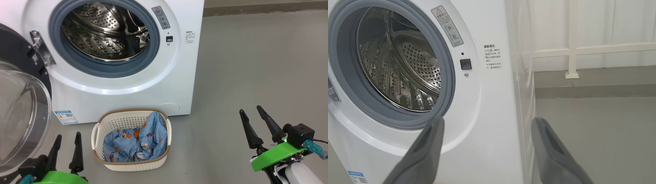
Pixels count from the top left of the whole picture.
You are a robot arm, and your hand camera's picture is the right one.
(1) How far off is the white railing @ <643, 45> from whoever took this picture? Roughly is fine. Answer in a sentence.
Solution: In this image, the depth of the white railing @ <643, 45> is roughly 120cm.
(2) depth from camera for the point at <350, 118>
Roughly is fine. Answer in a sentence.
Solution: The point at <350, 118> appears at a camera distance of 61cm.
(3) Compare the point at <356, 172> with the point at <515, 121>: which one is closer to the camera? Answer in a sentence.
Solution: Between the point at <356, 172> and the point at <515, 121>, the one closer to the camera is the point at <515, 121>.
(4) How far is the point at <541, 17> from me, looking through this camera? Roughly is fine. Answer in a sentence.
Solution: Relative to the camera, the point at <541, 17> sits at a depth of 132cm.
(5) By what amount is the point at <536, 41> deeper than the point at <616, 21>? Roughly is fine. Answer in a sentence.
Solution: How much farther the point at <536, 41> is than the point at <616, 21> from the camera: 19cm.
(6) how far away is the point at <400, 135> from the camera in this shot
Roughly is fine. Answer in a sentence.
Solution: The distance from the camera to the point at <400, 135> is 59cm.
